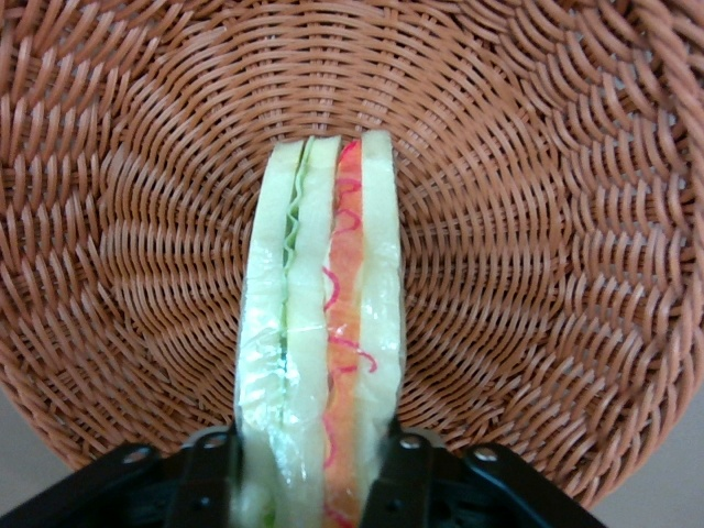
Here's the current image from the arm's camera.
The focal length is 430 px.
**Tell me if point (118,147) is farther away than the sandwich located at (320,329).
A: Yes B: No**
A: Yes

**Checking: how far is the basket located at (550,220) from my camera right now?
A: 26.2 centimetres B: 12.7 centimetres C: 37.7 centimetres D: 18.2 centimetres**
D: 18.2 centimetres

**Point (480,221) is less than 10 centimetres from camera, true?
A: Yes B: No**
B: No

